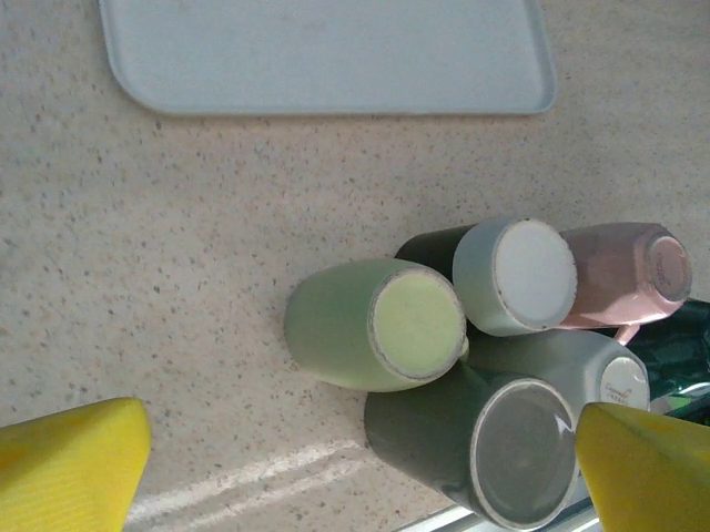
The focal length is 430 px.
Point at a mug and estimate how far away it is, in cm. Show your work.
Pixel: (378, 324)
Edges: (368, 261), (380, 390)
Size in the image = sqrt((380 - 368)**2 + (390 - 261)**2) = 130 px
Real size ~ 6.8 cm
Distance = focal length * real size / size in the image = 430 * 6.8 / 130 = 22.5 cm
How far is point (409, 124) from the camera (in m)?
0.353
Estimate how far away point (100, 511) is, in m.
0.078
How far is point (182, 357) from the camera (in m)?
0.263
